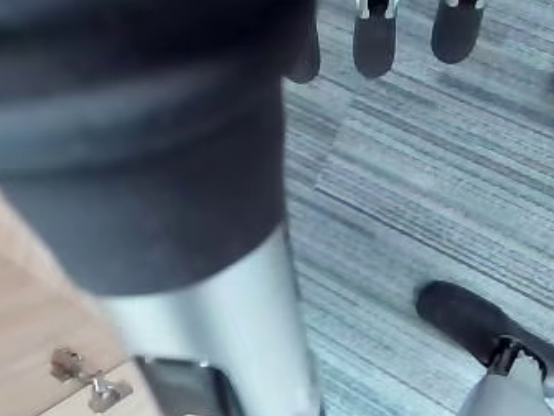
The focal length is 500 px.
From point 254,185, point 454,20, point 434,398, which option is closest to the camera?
point 254,185

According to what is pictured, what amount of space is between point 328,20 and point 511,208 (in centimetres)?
32.3

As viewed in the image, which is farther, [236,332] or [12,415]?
[12,415]

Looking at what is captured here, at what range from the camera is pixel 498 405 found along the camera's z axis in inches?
16.19

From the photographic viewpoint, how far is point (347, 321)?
0.676 metres

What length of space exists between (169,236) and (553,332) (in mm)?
631

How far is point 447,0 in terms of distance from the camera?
0.500ft

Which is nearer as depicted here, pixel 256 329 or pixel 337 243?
pixel 256 329

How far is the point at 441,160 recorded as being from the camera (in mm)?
592

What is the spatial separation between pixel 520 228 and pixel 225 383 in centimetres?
57.8

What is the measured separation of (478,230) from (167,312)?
0.584m

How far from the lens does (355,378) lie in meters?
0.684

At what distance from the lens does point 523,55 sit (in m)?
0.536

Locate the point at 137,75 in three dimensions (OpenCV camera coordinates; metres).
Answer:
(-0.012, -0.012, 0.044)

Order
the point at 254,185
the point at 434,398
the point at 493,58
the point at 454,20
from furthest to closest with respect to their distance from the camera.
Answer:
the point at 434,398 > the point at 493,58 > the point at 454,20 > the point at 254,185

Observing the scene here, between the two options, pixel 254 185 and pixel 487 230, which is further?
pixel 487 230

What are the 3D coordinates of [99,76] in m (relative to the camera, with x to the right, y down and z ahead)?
(-0.015, -0.011, 0.044)

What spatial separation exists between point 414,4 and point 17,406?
0.635m

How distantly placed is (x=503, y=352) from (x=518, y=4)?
15.39 inches

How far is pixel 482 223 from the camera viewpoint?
0.584 metres

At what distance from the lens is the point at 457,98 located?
0.572 m

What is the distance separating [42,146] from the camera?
0.155 ft

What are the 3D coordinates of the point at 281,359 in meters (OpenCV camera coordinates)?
(0.001, 0.020, 0.067)
